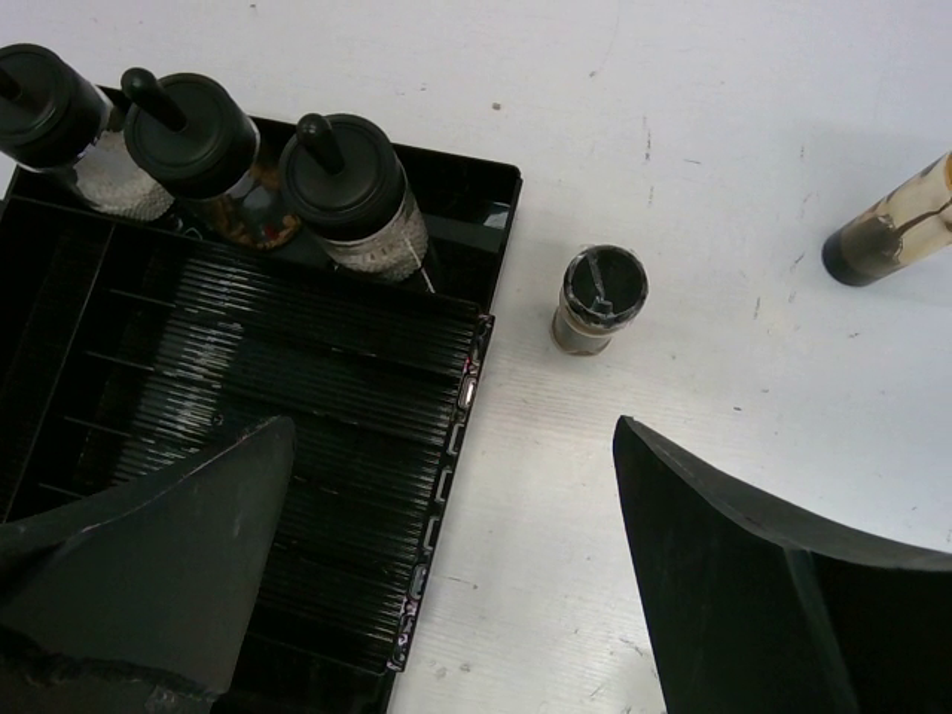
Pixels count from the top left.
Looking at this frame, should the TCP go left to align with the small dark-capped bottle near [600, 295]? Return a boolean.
False
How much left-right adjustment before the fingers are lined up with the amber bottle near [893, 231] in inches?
Approximately 9.5 inches to the right.
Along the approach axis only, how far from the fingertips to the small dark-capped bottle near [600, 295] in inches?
Something like 4.9 inches.
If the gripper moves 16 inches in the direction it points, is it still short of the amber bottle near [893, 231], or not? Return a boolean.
False
